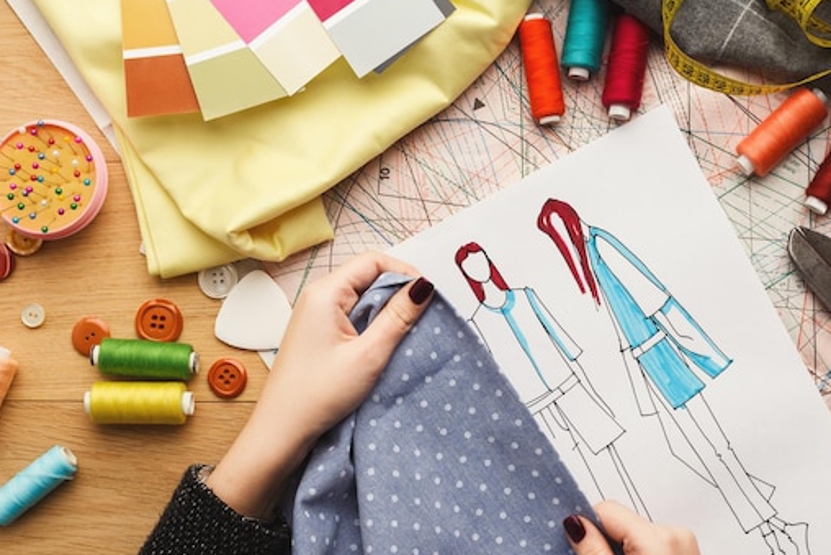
So is the red thread spool located at (542, 69) further from the camera than 170 centimetres, would you say?
No.

i need the depth for the thread spool located at (138, 403)
(Unit: cm)
82.0 centimetres.

Tell me how far into the scene the white paper sketch sits, measured from the camera. (Unit: cm)
82.7 centimetres.

For this image, determine the depth of the point at (309, 45). (Unit: cm)
81.5 centimetres.

From where this photo was taken, how far away is the point at (612, 305), in cm?
83.0 centimetres.

depth from camera for the point at (660, 212)
(Unit: cm)
83.1 centimetres.

I'd like to know the distance between the point at (309, 45) and the thread spool located at (138, 403). (Unit: cm)
22.8 centimetres.

how about the point at (717, 162), is it farther than 30 centimetres from the camera
Yes.

